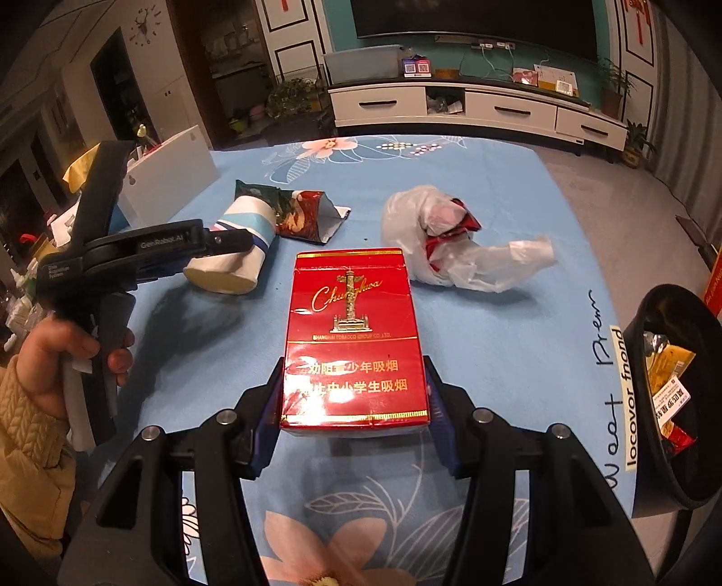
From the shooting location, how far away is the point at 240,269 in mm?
205

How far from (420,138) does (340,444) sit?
17.53 inches

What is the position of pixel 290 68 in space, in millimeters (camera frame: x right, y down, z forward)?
(-507, -1693, 1545)

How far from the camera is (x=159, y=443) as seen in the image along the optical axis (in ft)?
0.186

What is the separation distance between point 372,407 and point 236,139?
3.201 m

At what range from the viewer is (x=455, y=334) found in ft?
0.563

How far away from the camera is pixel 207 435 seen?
64 mm

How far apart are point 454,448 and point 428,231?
0.436ft

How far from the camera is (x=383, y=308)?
0.393 ft

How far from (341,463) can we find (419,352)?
8.1 cm

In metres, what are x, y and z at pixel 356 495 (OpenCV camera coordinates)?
(0.000, 0.106, 0.118)

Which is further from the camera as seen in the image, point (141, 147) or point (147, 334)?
point (141, 147)

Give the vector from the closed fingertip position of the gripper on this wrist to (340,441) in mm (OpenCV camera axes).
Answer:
(-11, 47, 11)

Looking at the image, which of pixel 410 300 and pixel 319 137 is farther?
pixel 319 137

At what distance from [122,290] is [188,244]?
62 mm

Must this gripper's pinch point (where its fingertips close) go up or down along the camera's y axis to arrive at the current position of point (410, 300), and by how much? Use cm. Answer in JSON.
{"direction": "up", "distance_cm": 3.3}

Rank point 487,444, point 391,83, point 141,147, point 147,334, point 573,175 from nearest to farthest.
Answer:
point 487,444 → point 147,334 → point 141,147 → point 573,175 → point 391,83

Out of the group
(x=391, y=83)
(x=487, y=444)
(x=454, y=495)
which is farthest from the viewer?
(x=391, y=83)

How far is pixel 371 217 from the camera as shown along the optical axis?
0.883 feet

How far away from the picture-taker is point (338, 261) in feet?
0.449

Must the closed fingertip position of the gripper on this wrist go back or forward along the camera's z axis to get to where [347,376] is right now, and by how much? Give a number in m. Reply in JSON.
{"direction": "back", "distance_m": 0.027}

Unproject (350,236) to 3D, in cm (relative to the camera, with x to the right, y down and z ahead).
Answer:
(-0.7, -5.2, 25.4)

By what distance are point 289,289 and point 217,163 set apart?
0.463 meters

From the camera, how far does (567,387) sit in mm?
129

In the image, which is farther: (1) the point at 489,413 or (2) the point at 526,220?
(2) the point at 526,220

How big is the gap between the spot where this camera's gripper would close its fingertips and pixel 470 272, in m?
0.098

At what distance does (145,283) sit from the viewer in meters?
0.275
